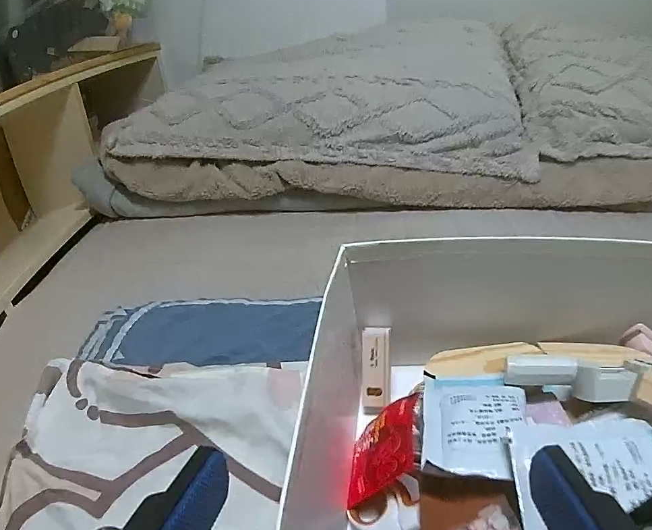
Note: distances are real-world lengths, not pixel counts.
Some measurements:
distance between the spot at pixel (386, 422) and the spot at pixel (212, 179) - 50cm.
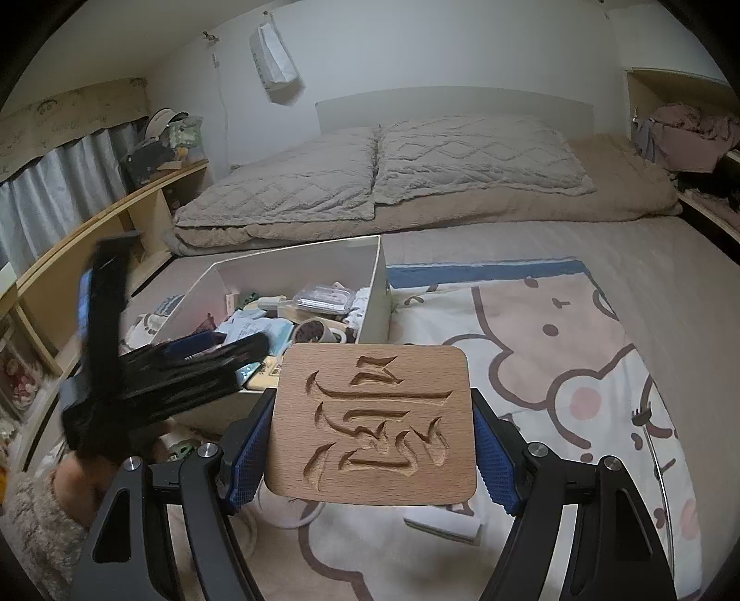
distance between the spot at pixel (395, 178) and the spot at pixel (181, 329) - 63cm.
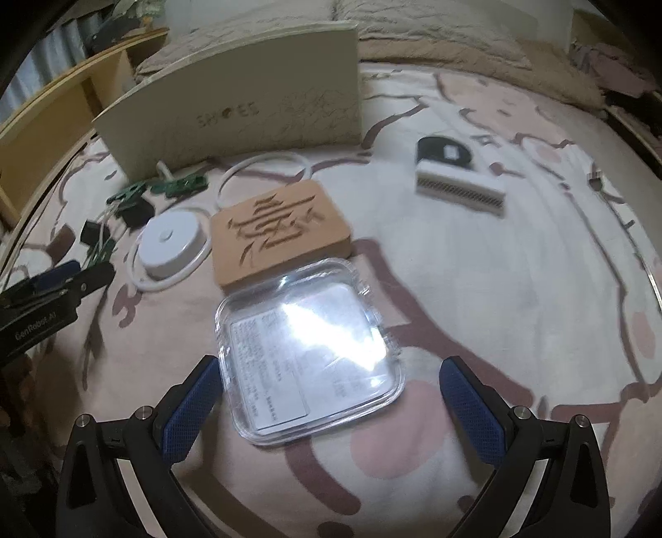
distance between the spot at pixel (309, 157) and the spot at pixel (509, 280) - 18cm.
